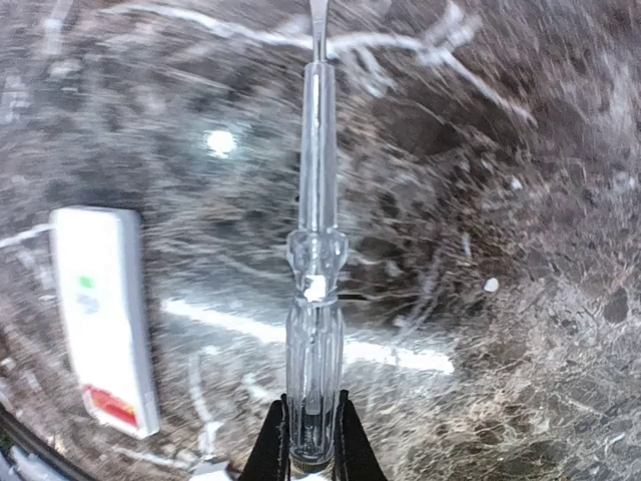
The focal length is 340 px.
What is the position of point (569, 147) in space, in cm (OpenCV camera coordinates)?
(10.4, -3.8, 10.8)

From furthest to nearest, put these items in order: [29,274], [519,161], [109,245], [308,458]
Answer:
[29,274] → [109,245] → [519,161] → [308,458]

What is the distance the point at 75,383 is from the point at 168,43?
232mm

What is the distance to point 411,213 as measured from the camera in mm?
128

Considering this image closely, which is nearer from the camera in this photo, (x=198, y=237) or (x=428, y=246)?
(x=428, y=246)

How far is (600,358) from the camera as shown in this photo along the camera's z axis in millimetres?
115

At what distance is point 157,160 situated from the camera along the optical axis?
0.149 m

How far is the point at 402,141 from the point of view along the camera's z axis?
12.4 centimetres

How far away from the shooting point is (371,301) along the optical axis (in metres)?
0.136

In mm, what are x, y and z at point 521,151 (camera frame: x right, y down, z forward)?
(82, -35, 114)

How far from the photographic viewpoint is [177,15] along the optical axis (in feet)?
0.444

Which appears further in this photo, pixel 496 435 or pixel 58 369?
pixel 58 369

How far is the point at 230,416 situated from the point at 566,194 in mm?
191

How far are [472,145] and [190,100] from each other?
0.121 meters

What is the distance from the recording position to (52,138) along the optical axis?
16.5 centimetres

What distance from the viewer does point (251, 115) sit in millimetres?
135

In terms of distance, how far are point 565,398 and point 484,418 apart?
0.142 feet

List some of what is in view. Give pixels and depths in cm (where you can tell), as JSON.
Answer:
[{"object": "remote", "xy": [100, 311], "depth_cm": 15.1}, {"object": "clear-handled screwdriver", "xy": [315, 301]}]
